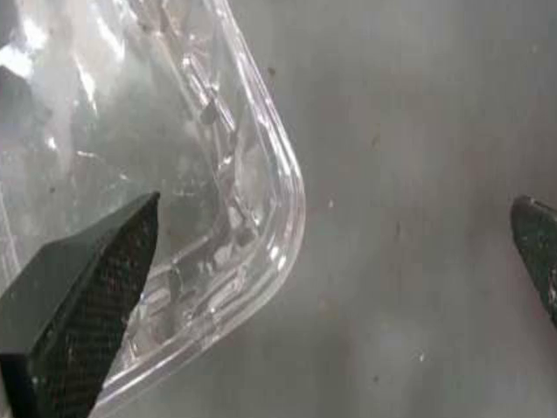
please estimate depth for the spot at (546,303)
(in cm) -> around 10.3 cm
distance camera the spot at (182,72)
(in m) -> around 0.146 m
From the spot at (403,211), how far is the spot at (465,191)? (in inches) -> around 0.8 in
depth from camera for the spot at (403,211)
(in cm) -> around 13.6 cm
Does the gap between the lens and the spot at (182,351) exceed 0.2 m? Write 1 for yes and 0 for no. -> 0
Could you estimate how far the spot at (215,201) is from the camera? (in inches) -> around 5.4 in
